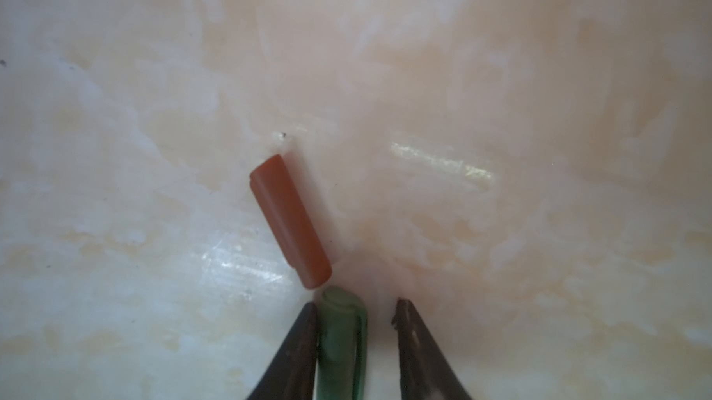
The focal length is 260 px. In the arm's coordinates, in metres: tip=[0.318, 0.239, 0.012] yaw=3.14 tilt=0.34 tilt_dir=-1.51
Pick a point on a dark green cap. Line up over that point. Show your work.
Dark green cap: pixel (340, 340)
Going straight down, the gripper lands at: (355, 318)
Error right in the image ≈ -0.005 m
Error up in the image ≈ -0.004 m
Image right, in the arm's axes = (cos(yaw), sin(yaw)) = (cos(3.14), sin(3.14)) = (-1.000, 0.002)
Image up, in the arm's axes = (-sin(yaw), cos(yaw)) = (-0.002, -1.000)
Move = error right × image right + error up × image up = -0.005 × (-1.000, 0.002) + (-0.004) × (-0.002, -1.000) = (0.005, 0.004) m
New position = tip + move = (0.318, 0.239) + (0.005, 0.004) = (0.323, 0.243) m
Distance to move = √(0.005² + 0.004²) = 0.006 m
Lined up before moving (within 0.02 m)? 0.006 < 0.02, so yes
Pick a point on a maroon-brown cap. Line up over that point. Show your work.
Maroon-brown cap: pixel (289, 223)
Going straight down, the gripper lands at: (355, 318)
Error right in the image ≈ -0.022 m
Error up in the image ≈ 0.034 m
Image right, in the arm's axes = (cos(yaw), sin(yaw)) = (cos(3.14), sin(3.14)) = (-1.000, 0.002)
Image up, in the arm's axes = (-sin(yaw), cos(yaw)) = (-0.002, -1.000)
Move = error right × image right + error up × image up = -0.022 × (-1.000, 0.002) + 0.034 × (-0.002, -1.000) = (0.022, -0.034) m
New position = tip + move = (0.318, 0.239) + (0.022, -0.034) = (0.340, 0.205) m
Distance to move = √(0.022² + (-0.034)²) = 0.040 m
Lined up before moving (within 0.02 m)? 0.040 ≥ 0.02, so no
